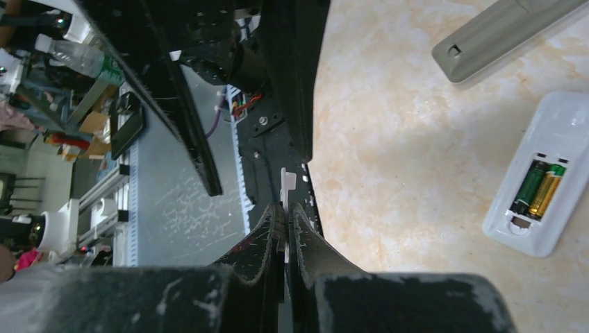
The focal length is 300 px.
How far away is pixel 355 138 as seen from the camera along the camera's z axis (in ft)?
1.215

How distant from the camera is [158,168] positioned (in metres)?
0.665

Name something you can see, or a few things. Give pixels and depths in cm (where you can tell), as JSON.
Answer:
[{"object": "white remote", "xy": [538, 186], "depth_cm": 23.4}, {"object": "thin white battery cover", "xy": [287, 180]}, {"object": "grey remote", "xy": [500, 31], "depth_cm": 26.9}]

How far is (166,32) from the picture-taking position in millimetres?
144

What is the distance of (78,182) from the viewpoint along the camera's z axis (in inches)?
128.37

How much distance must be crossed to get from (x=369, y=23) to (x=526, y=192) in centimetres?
27.0

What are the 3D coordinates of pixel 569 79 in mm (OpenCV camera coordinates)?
(231, -75, 250)

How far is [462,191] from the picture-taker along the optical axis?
0.285 meters

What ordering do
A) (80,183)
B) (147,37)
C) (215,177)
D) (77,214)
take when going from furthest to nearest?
(80,183)
(77,214)
(215,177)
(147,37)

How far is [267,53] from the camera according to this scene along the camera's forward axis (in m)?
0.149

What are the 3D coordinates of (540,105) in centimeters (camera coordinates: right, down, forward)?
(20.3, -5.2, 24.6)

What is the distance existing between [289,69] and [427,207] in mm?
232

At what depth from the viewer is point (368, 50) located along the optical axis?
382 mm

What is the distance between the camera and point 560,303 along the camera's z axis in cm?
22.8

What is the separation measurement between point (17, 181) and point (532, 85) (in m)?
4.614

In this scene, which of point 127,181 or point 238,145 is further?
point 127,181

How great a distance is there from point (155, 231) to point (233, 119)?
299 mm
